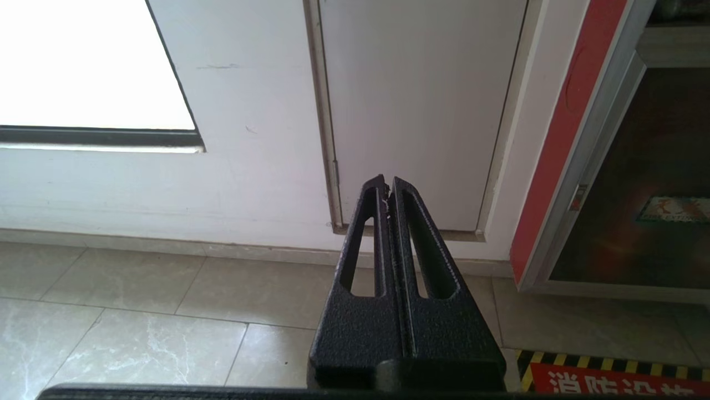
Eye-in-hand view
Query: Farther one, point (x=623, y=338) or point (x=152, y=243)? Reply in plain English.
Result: From the camera's viewpoint, the farther of point (x=623, y=338) and point (x=152, y=243) is point (x=152, y=243).
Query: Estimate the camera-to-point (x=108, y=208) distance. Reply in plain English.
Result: Point (x=108, y=208) appears at a camera distance of 150 cm.
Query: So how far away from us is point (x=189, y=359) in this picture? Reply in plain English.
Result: The camera is separated from point (x=189, y=359) by 125 cm.
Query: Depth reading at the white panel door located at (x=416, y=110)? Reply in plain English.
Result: From the viewpoint of this photo, the white panel door located at (x=416, y=110) is 106 cm away.
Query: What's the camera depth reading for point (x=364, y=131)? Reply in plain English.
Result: Point (x=364, y=131) lies at roughly 113 cm from the camera.
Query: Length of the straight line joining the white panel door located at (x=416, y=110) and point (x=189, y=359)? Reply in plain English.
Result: Between the white panel door located at (x=416, y=110) and point (x=189, y=359), the distance is 112 cm.
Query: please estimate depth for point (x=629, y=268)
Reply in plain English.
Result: From the viewpoint of this photo, point (x=629, y=268) is 107 cm away.
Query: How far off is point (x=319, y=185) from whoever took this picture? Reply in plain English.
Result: Point (x=319, y=185) lies at roughly 126 cm from the camera.
